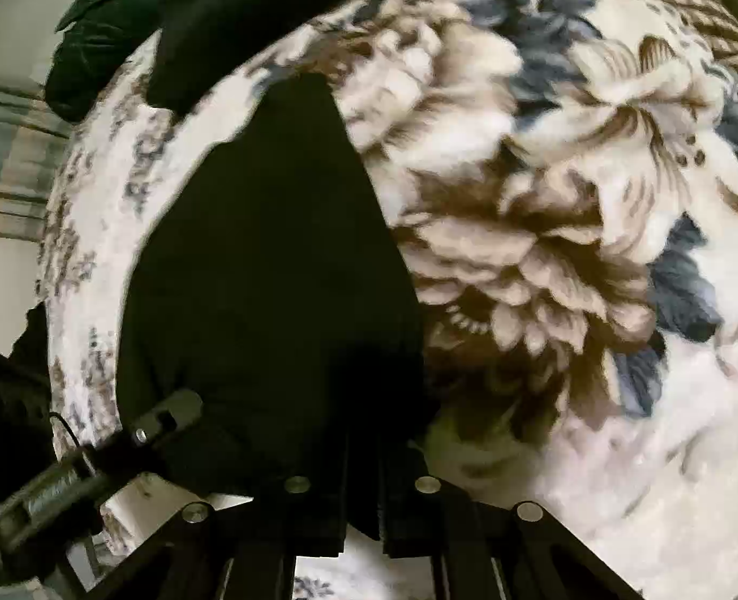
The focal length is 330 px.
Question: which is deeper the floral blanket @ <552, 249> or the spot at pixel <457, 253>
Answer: spot at pixel <457, 253>

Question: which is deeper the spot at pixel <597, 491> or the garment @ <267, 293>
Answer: garment @ <267, 293>

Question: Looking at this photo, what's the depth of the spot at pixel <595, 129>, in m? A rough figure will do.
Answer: 0.13

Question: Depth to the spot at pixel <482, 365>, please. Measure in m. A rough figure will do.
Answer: 0.15

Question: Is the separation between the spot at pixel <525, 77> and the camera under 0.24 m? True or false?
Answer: true

